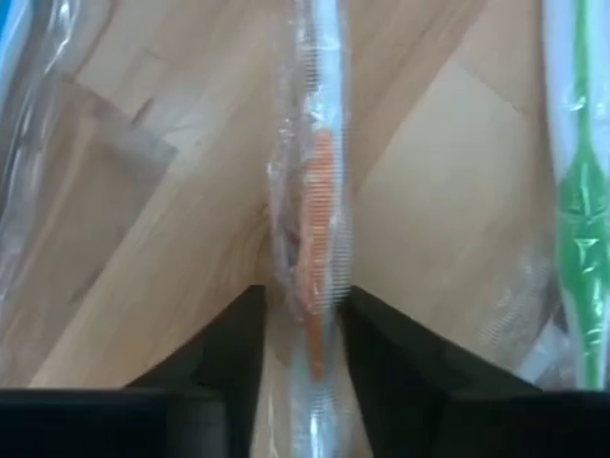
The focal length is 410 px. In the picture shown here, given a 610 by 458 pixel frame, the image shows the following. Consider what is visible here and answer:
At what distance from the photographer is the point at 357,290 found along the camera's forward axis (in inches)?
3.93

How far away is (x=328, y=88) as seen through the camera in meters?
0.086

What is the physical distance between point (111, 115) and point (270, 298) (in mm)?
52

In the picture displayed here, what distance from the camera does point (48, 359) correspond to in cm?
9.0

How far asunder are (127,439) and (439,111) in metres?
0.085

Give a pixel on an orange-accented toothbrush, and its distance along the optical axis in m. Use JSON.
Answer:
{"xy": [309, 191], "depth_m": 0.087}

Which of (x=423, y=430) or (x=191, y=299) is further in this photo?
(x=191, y=299)

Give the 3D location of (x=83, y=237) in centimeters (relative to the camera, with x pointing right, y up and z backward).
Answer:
(-4.9, -0.2, -8.7)

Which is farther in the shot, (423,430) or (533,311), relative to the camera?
(533,311)

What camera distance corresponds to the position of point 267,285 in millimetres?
91

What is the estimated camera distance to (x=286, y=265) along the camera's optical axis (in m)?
0.091

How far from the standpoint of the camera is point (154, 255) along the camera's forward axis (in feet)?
0.291

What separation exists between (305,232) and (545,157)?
2.14 inches

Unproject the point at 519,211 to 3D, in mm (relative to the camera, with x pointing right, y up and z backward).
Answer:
(46, 4, -92)

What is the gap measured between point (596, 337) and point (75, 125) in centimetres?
12.3

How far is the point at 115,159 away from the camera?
8.5cm

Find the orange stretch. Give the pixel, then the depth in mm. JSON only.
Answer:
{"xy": [305, 312], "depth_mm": 92}

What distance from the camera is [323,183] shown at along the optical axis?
0.286 ft
